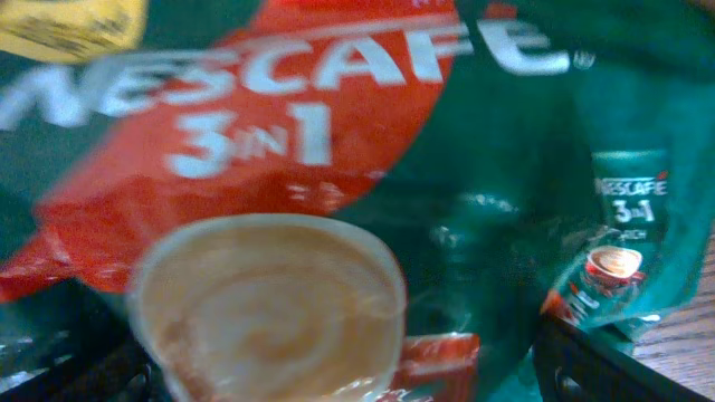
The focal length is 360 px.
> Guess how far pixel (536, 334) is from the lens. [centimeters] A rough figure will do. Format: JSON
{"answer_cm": 9}
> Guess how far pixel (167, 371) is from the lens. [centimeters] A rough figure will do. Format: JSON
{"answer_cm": 8}
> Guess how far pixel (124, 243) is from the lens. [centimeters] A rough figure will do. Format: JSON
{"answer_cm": 7}
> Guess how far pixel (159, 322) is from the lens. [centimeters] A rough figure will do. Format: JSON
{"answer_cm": 8}
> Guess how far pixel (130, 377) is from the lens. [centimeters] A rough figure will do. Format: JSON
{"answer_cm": 8}
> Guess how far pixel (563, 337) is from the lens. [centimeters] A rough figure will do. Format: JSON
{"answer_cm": 8}
